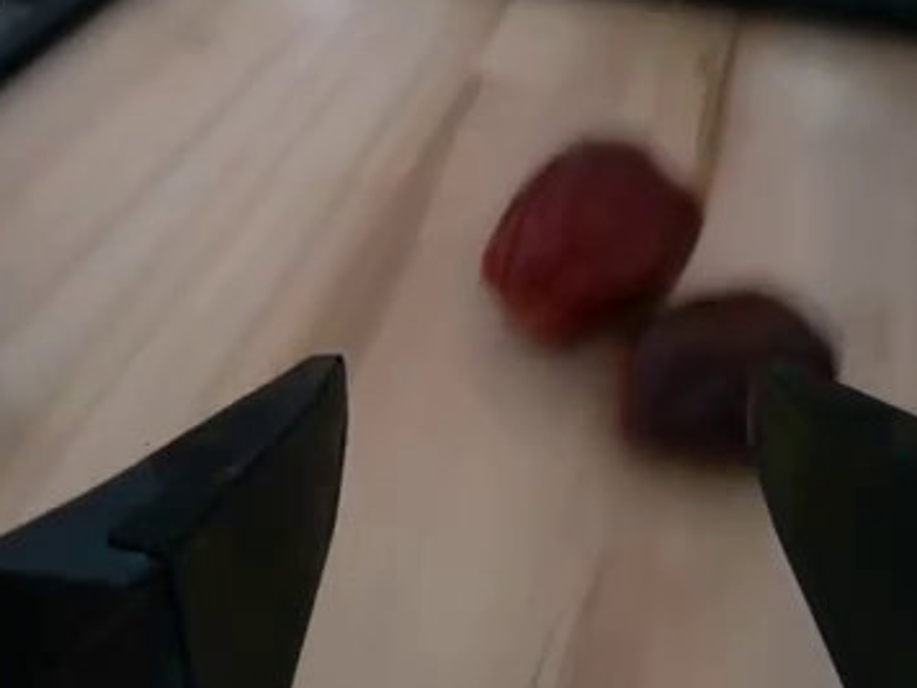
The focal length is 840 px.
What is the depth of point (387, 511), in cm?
30.1
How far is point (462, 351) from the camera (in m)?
0.352
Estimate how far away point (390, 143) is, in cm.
45.4
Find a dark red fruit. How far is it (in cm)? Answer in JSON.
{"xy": [591, 246], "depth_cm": 30.7}
